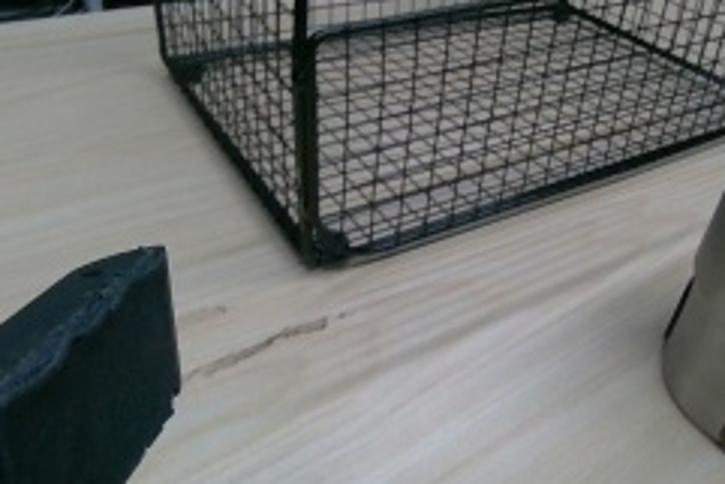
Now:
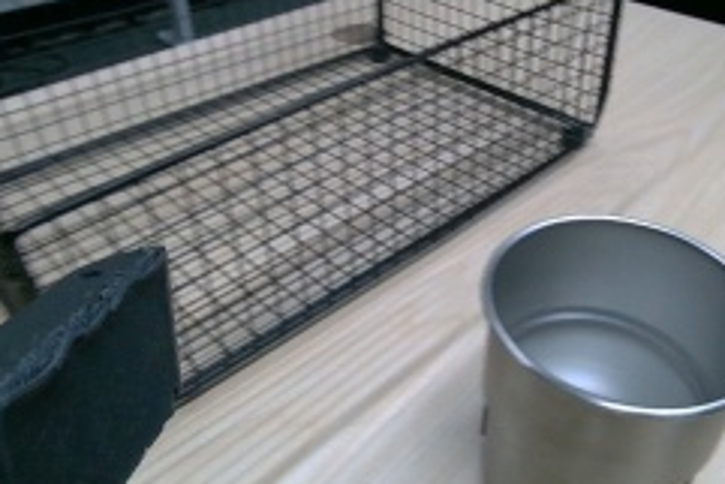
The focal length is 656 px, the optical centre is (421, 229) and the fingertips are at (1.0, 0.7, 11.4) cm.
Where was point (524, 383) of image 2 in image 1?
out of view
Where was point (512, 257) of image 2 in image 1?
out of view
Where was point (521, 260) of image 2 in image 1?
out of view
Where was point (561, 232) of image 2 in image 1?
out of view
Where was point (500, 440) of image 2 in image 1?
[708, 323]
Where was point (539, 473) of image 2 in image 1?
out of view
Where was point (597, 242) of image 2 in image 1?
out of view
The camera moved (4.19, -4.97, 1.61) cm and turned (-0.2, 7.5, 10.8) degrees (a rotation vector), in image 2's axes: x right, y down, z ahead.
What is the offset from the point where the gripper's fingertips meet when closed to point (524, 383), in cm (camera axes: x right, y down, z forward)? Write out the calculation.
In image 1: out of view, so can't triangulate
Depth by eye ≈ 16.4 cm
Right of the camera = (x − centre x) × depth / focal length = (524 − 421) × 16.4 / 656 = 2.6 cm
Down from the camera = (y − centre y) × depth / focal length = (383 − 229) × 16.4 / 656 = 3.8 cm
Offset = (right, down, depth) − fingertips = (2.6, 3.8, 16.4) − (1.0, 0.7, 11.4) = (1.6, 3.1, 5.0) cm
Between the fingers? no
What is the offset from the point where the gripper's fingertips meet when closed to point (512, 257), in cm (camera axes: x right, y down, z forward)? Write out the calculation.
In image 1: out of view, so can't triangulate
Depth by eye ≈ 20.4 cm
Right of the camera = (x − centre x) × depth / focal length = (512 − 421) × 20.4 / 656 = 2.8 cm
Down from the camera = (y − centre y) × depth / focal length = (257 − 229) × 20.4 / 656 = 0.9 cm
Offset = (right, down, depth) − fingertips = (2.8, 0.9, 20.4) − (1.0, 0.7, 11.4) = (1.8, 0.2, 9.0) cm
Between the fingers? no
